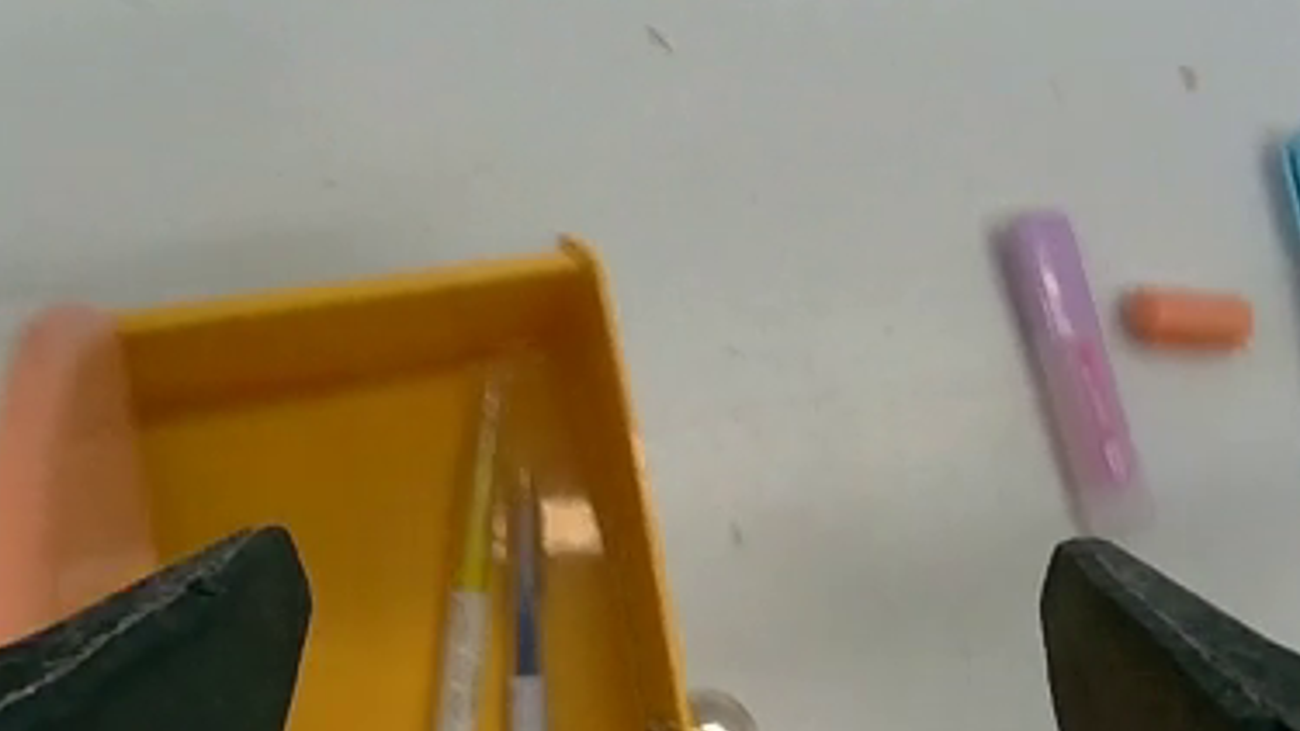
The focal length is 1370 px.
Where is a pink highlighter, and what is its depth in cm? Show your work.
Position in the image: (1038, 251)
Edge pixels: (1028, 212), (1120, 528)
Apparent size = √((1120 − 1028)² + (528 − 212)²) = 329 px
Physical size ≈ 11.6 cm
Depth = focal length × physical size ÷ apparent size = 1370 × 11.6 ÷ 329 = 48.3 cm
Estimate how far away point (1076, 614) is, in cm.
13.7
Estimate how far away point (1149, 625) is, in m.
0.116
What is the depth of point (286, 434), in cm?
34.0
